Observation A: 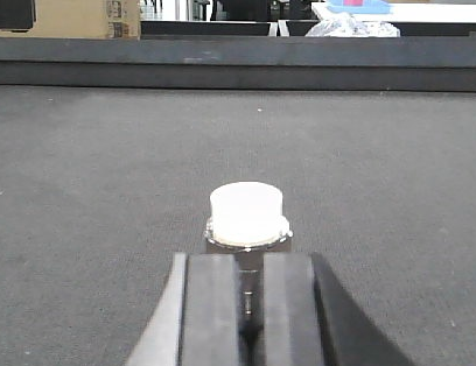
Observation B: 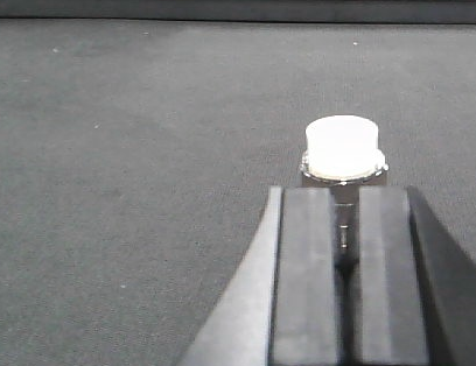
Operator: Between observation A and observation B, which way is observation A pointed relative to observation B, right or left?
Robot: Right
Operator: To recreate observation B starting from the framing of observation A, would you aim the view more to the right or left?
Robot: Left
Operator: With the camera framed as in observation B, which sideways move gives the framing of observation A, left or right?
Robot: Right
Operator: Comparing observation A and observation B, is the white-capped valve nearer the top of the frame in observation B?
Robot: Yes
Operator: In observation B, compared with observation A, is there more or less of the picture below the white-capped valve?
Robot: More
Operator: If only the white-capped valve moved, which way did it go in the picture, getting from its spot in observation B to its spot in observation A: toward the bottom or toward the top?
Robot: Toward the bottom
